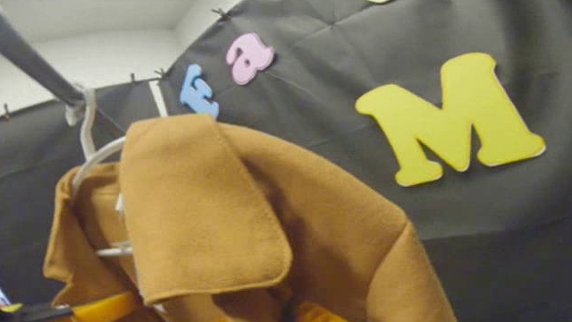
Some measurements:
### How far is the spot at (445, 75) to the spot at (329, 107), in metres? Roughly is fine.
0.29

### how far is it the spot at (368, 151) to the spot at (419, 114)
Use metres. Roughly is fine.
0.16

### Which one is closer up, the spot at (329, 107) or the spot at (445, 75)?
spot at (445, 75)

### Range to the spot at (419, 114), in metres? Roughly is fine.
0.47

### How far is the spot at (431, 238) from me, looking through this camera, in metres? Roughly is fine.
0.54

